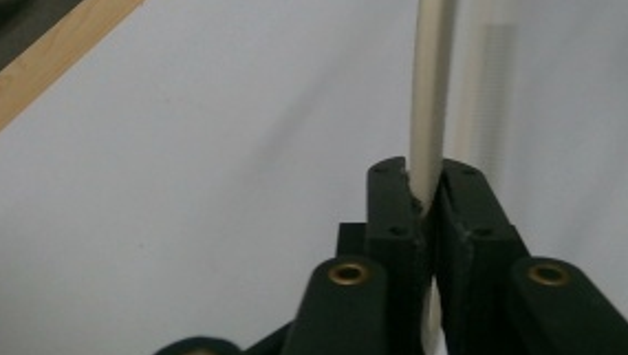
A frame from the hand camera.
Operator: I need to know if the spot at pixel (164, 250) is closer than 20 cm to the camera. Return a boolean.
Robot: False
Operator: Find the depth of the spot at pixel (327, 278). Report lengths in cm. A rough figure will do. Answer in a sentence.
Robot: The estimated depth of the spot at pixel (327, 278) from the camera is 7 cm.
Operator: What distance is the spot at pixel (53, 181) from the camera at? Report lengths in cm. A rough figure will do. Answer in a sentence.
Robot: The spot at pixel (53, 181) has a depth from the camera of 32 cm.
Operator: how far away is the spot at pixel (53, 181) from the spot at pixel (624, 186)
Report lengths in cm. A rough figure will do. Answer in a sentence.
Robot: Taking depth into account, the spot at pixel (624, 186) and the spot at pixel (53, 181) are 32 cm apart.
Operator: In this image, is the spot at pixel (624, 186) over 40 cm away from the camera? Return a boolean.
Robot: False
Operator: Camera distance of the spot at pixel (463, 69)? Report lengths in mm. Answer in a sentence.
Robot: In this image, the depth of the spot at pixel (463, 69) is roughly 260 mm.
